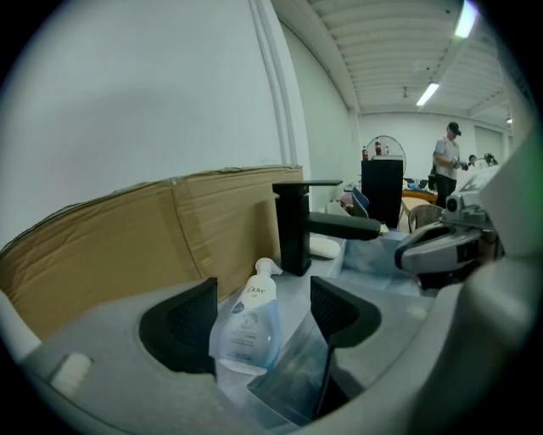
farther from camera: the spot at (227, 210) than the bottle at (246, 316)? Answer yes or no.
Yes
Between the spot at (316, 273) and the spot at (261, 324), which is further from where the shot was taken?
spot at (316, 273)
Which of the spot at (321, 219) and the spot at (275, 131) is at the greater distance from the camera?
spot at (275, 131)
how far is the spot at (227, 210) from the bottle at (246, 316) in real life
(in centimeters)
14.0
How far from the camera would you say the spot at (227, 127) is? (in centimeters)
20.2
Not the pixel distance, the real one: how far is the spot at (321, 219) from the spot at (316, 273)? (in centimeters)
11.2
